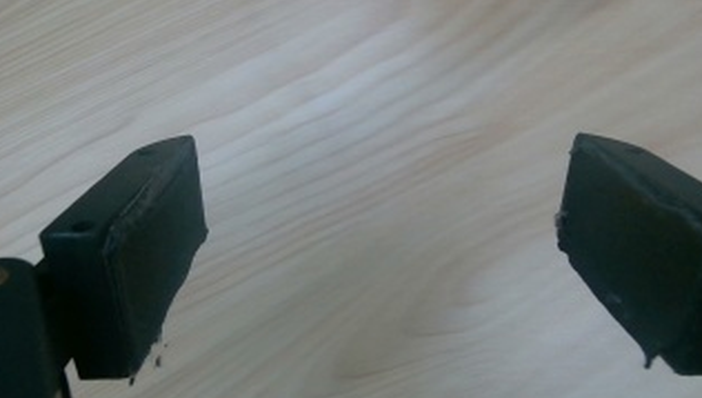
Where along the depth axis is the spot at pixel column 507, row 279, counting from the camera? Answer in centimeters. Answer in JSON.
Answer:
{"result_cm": 18.6}
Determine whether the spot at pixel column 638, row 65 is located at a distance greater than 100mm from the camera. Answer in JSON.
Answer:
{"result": true}
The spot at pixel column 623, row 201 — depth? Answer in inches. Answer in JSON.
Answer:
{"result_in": 3.4}
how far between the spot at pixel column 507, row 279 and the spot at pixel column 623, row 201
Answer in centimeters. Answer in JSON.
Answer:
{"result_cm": 10.6}
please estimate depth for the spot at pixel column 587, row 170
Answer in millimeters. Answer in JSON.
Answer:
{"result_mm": 95}
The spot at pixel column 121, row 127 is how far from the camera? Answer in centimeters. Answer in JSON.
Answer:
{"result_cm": 20.1}
